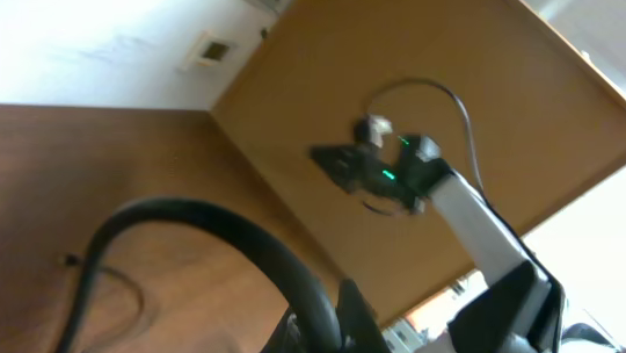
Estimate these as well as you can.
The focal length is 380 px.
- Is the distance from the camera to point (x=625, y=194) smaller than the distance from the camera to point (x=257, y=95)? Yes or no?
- no
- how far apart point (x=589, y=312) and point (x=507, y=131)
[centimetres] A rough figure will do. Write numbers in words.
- one hundred sixty-seven centimetres
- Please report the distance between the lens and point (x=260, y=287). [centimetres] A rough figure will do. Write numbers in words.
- eighty-three centimetres
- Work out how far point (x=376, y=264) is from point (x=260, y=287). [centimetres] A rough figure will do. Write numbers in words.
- thirty-seven centimetres
